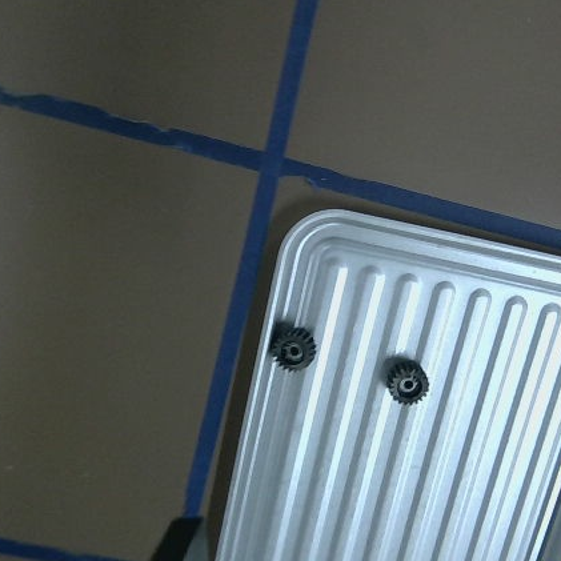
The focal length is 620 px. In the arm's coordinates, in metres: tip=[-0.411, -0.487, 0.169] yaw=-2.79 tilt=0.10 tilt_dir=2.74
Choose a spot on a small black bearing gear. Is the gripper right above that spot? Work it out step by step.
Small black bearing gear: pixel (405, 377)
Spot straight below the gripper: (343, 355)
Error right in the picture ≈ 0.031 m
Error up in the picture ≈ -0.010 m
Picture right, in the arm's axes = (cos(yaw), sin(yaw)) = (cos(-2.79), sin(-2.79)) = (-0.939, -0.344)
Picture up, in the arm's axes = (-sin(yaw), cos(yaw)) = (0.344, -0.939)
Move = error right · picture right + error up · picture up = 0.031 · (-0.939, -0.344) + (-0.010) · (0.344, -0.939) = (-0.033, -0.001) m
New position = tip + move = (-0.411, -0.487) + (-0.033, -0.001) = (-0.444, -0.488) m
Distance to move = √((-0.033)² + (-0.001)²) = 0.033 m
Lined up (within 0.02 m)? 0.033 ≥ 0.02, so no
